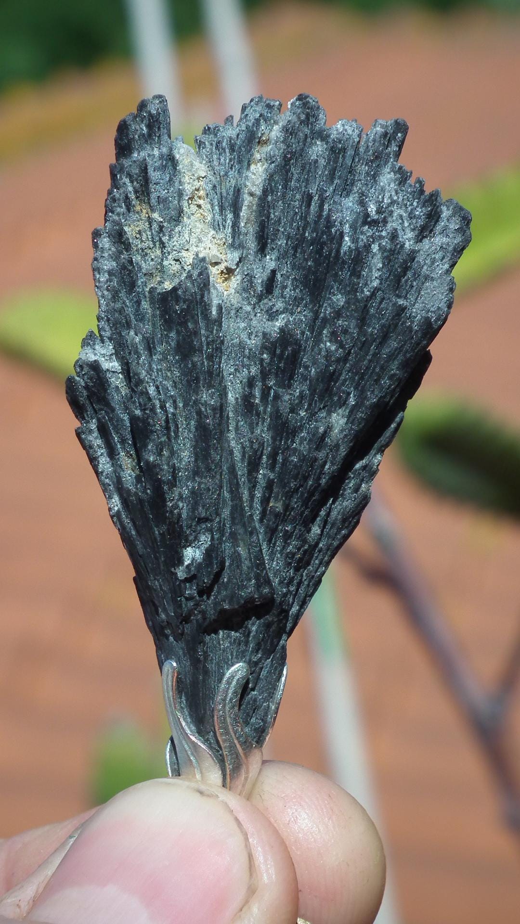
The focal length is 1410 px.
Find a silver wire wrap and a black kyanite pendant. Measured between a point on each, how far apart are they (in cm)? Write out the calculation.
Silver wire wrap: pixel (226, 731), depth ≈ 10.3 cm
Black kyanite pendant: pixel (250, 383), depth ≈ 10.2 cm
Offset in the image plane ≈ 2.5 cm
Depth offset = 10.3 - 10.2 = 0.1 cm
Total distance = √(offset in the image plane² + depth offset²) = √(2.5² + 0.1²) = 2.5 cm
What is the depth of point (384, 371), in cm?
10.2
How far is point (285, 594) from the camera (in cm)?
10.5
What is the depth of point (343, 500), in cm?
10.6
